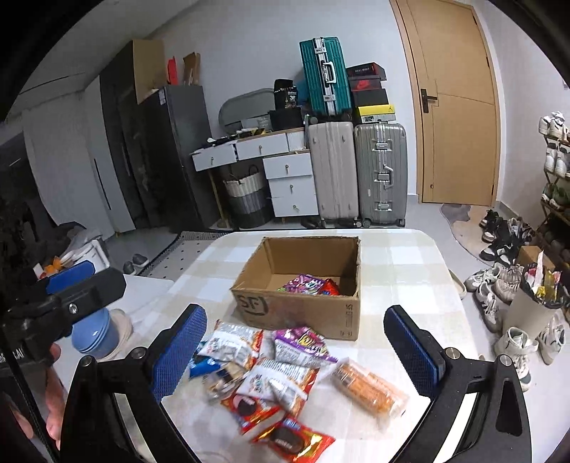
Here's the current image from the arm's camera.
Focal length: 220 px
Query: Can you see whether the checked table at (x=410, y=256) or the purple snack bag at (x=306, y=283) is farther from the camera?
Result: checked table
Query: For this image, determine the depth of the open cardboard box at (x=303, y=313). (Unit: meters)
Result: 0.34
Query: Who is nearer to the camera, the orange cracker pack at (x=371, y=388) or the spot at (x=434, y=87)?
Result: orange cracker pack at (x=371, y=388)
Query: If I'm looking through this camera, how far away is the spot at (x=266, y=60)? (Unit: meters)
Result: 1.56
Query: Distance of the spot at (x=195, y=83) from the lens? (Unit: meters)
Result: 1.74
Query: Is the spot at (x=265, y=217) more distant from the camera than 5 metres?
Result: no
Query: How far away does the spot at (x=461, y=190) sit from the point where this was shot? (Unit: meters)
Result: 1.83
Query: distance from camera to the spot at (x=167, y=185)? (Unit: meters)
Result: 2.02
